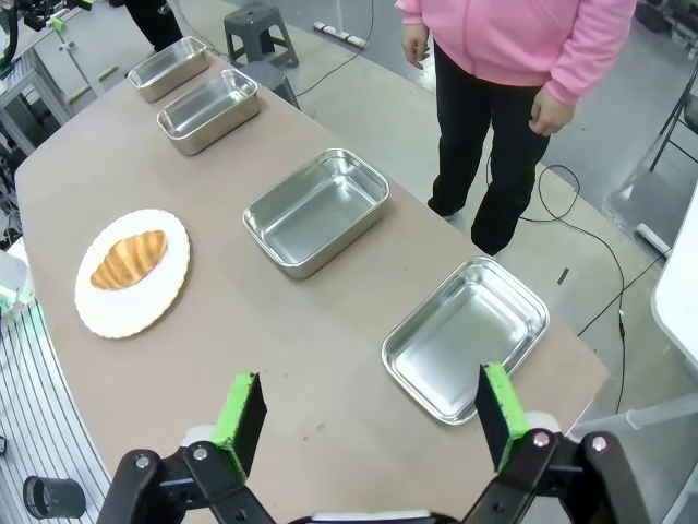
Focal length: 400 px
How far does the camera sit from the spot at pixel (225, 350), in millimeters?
490 mm
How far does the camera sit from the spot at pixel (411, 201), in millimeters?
570 mm
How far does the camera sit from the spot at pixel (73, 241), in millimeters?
602 mm
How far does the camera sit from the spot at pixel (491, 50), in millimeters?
666 mm
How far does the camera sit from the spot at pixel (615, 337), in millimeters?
1303 mm
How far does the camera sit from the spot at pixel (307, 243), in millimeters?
552 mm
